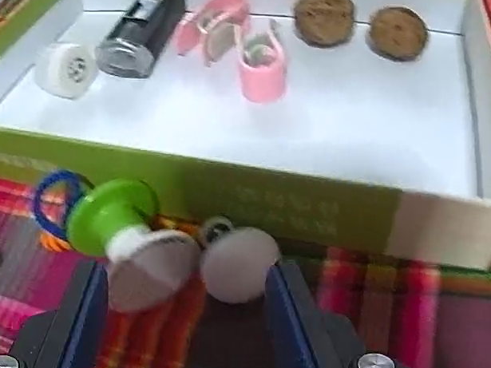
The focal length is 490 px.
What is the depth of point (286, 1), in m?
0.253
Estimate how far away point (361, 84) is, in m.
0.213
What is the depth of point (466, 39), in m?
0.214
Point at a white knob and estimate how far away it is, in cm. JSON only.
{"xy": [239, 265], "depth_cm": 14.1}
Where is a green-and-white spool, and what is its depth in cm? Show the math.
Pixel: (124, 241)
Endpoints: (98, 186), (168, 298)
Size in the image = √((168 - 98)² + (298 - 186)²) = 132 px
True size ≈ 4.3 cm
Distance from the camera = focal length × true size / size in the image = 490 × 4.3 / 132 = 16.0 cm
